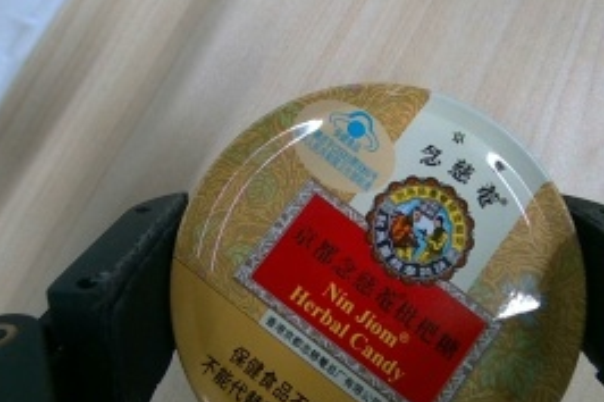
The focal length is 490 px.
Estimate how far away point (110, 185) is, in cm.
13.7
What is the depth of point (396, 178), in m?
0.080
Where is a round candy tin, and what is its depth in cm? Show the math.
Position in the image: (380, 285)
Edge pixels: (173, 271), (582, 276)
Apparent size = √((582 - 173)² + (276 - 271)²) = 409 px
Physical size ≈ 6.7 cm
Distance from the camera = focal length × physical size / apparent size = 490 × 6.7 / 409 = 8.0 cm
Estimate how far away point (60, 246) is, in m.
0.133
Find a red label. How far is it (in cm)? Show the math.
Position in the image: (400, 323)
Edge pixels: (283, 237), (455, 367)
Apparent size = √((455 - 283)² + (367 - 237)²) = 216 px
Physical size ≈ 3.4 cm
Distance from the camera = focal length × physical size / apparent size = 490 × 3.4 / 216 = 7.7 cm
